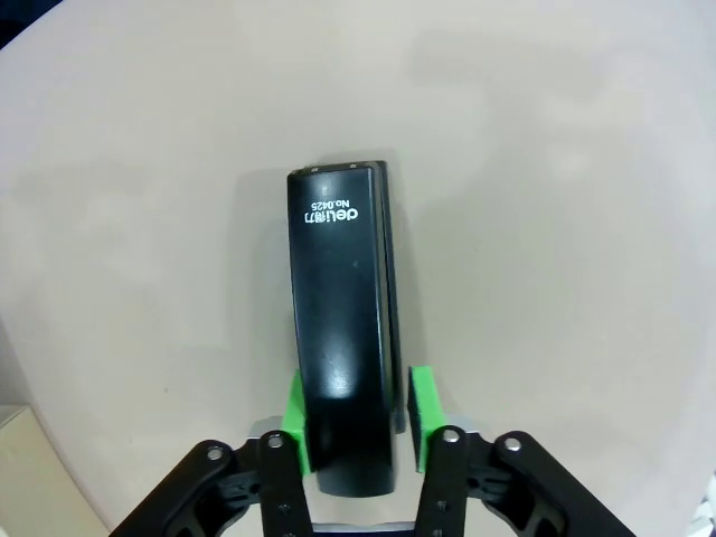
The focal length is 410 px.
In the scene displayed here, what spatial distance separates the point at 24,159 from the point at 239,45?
0.143m

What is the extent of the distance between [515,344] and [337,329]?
85 millimetres

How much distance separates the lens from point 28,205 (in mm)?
171

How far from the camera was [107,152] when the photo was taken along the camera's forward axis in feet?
0.518

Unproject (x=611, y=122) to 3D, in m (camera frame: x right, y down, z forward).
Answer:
(0.101, -0.061, 0.131)

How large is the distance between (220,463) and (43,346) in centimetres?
19.4

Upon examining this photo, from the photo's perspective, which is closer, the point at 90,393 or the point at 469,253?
the point at 469,253

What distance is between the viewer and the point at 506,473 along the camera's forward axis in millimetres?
90

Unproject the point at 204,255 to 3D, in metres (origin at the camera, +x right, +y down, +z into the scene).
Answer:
(-0.066, -0.009, 0.166)

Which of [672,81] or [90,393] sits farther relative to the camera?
[90,393]

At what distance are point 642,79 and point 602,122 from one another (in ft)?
0.099

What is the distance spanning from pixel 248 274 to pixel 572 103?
0.149 metres

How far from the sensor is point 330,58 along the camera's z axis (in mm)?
138

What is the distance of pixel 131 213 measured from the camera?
165 mm

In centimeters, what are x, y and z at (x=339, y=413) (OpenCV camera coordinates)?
(-0.6, 4.2, 11.9)

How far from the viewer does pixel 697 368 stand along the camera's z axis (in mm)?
155

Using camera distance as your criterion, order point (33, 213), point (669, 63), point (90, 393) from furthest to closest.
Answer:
point (90, 393), point (33, 213), point (669, 63)

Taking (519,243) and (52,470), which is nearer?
(519,243)

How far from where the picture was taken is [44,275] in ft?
0.597

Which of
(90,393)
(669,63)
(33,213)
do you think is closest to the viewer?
(669,63)

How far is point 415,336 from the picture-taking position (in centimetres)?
16.6

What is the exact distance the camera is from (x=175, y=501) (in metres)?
0.078

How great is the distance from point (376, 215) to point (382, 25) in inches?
3.05
